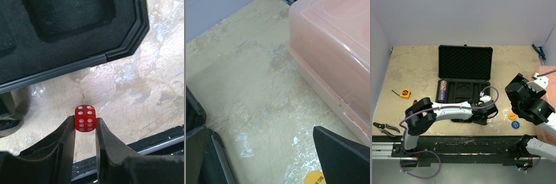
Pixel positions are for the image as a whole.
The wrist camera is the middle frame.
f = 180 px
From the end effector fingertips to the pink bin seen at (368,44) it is 17.9 centimeters.
